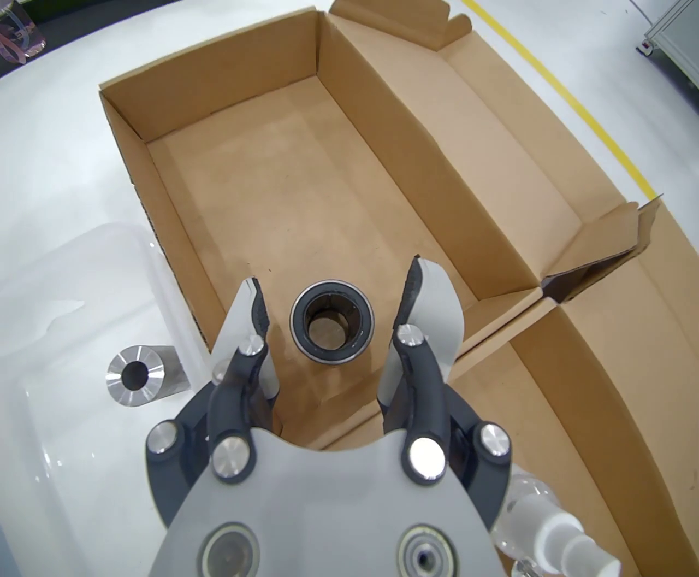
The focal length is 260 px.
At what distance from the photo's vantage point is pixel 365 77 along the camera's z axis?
22.8 cm

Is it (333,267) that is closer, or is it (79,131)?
(333,267)

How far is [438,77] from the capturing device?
283mm

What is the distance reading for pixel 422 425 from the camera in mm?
63

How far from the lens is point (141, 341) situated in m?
0.215

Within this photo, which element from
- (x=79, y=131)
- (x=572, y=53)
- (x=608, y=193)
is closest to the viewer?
(x=79, y=131)

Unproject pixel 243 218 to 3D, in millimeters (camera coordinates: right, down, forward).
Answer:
(-88, -53, 244)

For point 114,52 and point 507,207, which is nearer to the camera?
point 507,207

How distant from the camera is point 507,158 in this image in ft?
0.854

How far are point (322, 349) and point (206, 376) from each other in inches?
2.41

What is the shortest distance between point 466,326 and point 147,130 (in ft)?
1.103

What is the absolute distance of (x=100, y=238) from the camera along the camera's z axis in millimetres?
138

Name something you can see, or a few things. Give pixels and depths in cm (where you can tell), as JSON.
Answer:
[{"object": "black ring-shaped bearing", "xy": [331, 322]}, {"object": "clear plastic tray", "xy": [65, 284]}, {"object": "bore", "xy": [142, 376], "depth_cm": 16.5}]

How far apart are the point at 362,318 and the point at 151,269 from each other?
4.63 inches

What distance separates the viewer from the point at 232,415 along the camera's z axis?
6.7cm

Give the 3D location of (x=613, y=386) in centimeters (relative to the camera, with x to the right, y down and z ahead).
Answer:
(18.6, 7.4, 15.7)

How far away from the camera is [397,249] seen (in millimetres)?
243

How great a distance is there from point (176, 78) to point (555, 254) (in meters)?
0.353
